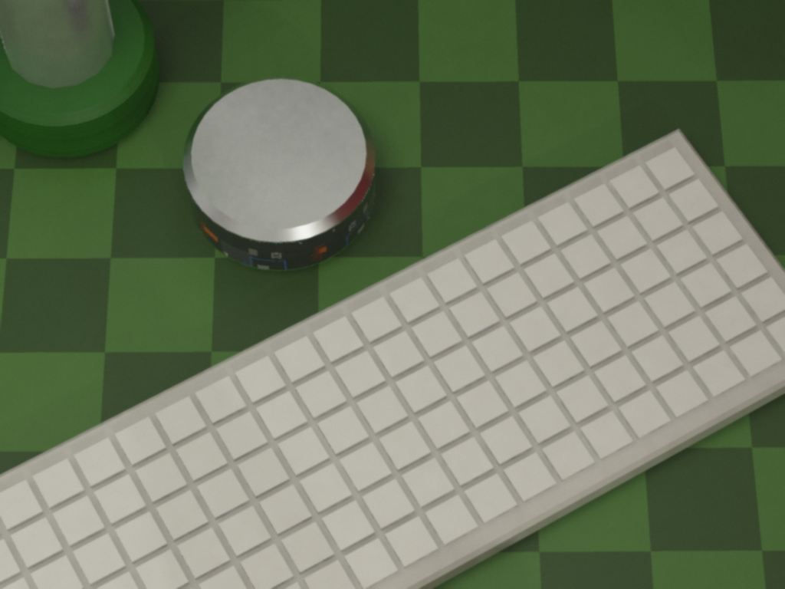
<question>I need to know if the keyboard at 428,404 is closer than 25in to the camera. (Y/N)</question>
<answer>N</answer>
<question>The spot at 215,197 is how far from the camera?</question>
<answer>34.7in</answer>
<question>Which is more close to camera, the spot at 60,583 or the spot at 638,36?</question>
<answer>the spot at 60,583</answer>
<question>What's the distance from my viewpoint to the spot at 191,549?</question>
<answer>32.6in</answer>
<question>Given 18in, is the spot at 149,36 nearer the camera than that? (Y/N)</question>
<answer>N</answer>
